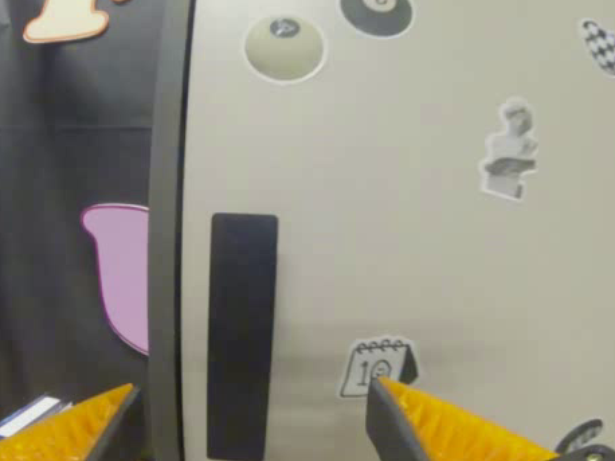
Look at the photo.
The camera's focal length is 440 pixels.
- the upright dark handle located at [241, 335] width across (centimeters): 3.3
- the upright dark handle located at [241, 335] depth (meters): 0.214
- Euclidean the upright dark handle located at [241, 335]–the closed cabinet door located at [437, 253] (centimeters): 11.0
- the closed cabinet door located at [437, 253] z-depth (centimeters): 20.9
